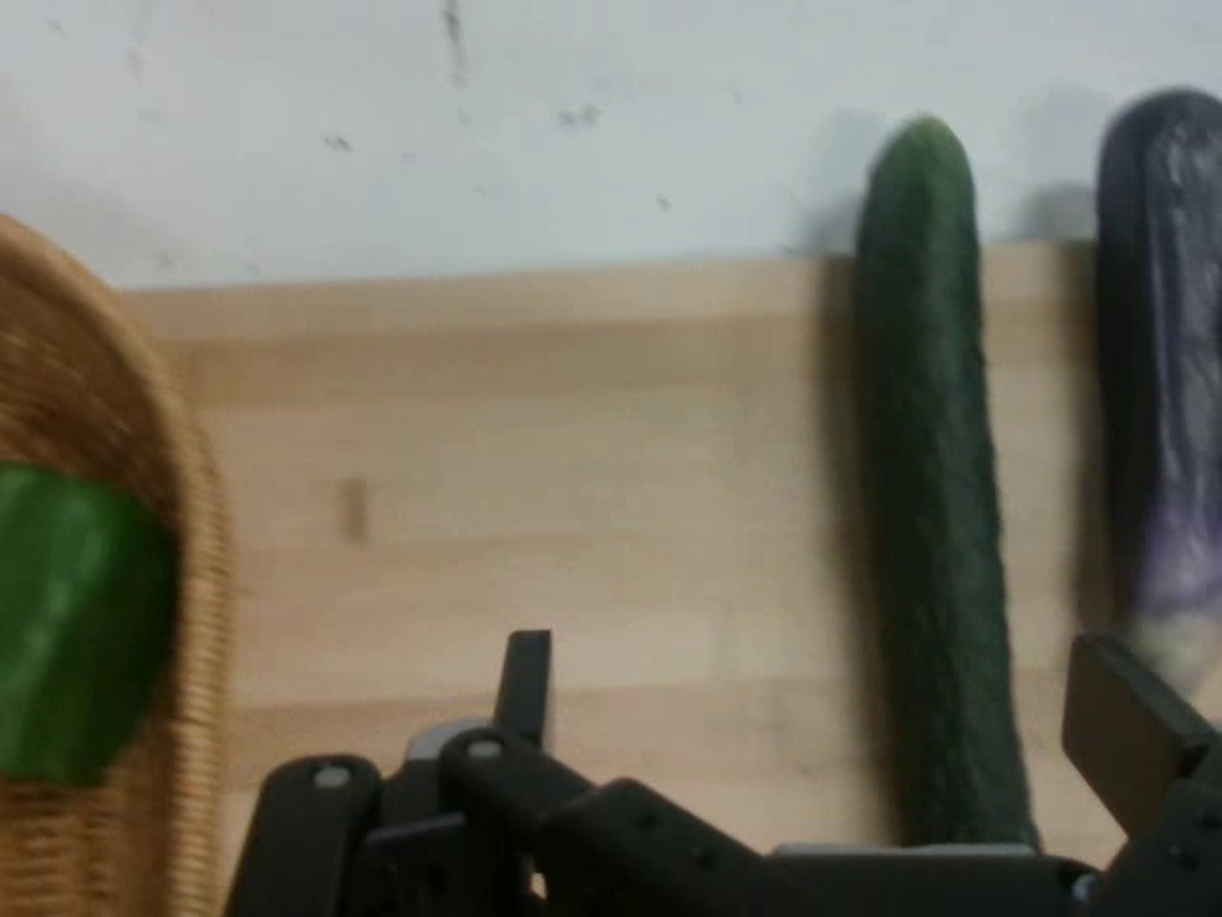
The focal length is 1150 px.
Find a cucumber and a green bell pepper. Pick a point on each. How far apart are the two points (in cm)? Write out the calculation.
Cucumber: pixel (930, 488), depth ≈ 33.2 cm
Green bell pepper: pixel (86, 554), depth ≈ 28.9 cm
Difference in the image plane ≈ 22.2 cm
Depth difference = 33.2 - 28.9 = 4.3 cm
Straight-line distance = √(difference in the image plane² + depth difference²) = √(22.2² + 4.3²) = 22.6 cm
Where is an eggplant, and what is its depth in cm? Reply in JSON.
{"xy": [1159, 167], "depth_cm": 33.8}
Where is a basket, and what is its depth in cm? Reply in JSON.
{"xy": [90, 402], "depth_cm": 34.2}
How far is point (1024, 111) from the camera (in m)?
0.417
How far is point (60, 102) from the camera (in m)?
0.424
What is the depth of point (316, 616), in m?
0.354
